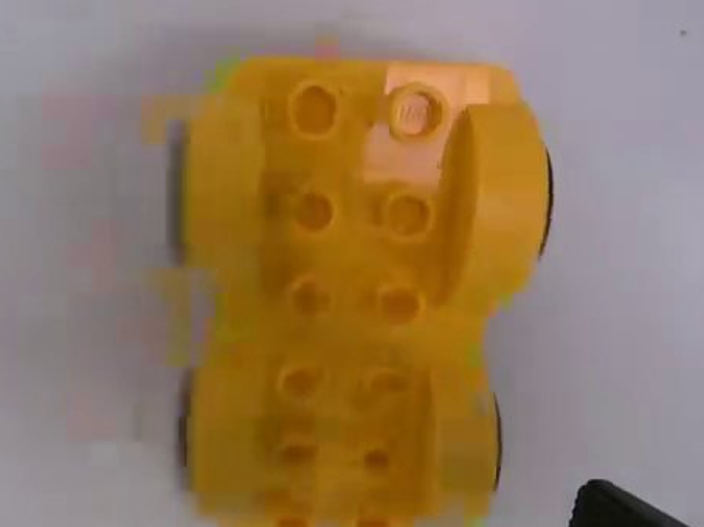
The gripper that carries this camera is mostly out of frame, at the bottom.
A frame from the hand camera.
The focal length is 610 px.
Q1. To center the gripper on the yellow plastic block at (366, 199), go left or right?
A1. right

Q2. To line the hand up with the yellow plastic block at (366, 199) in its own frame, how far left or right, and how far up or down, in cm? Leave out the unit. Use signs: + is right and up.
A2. 1.4, 4.4

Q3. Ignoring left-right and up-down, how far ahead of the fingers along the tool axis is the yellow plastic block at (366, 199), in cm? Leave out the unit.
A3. 2.4

